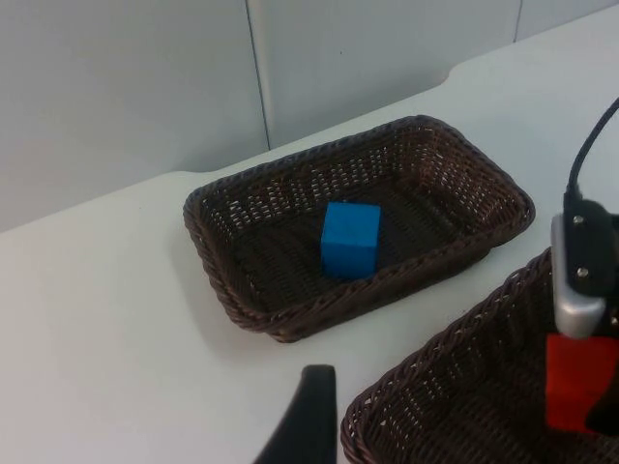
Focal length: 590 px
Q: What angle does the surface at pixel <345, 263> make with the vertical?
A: ~4 degrees
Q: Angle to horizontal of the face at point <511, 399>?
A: ~0 degrees
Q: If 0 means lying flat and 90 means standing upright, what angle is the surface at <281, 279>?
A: ~0 degrees
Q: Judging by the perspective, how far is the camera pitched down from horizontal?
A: ~45 degrees
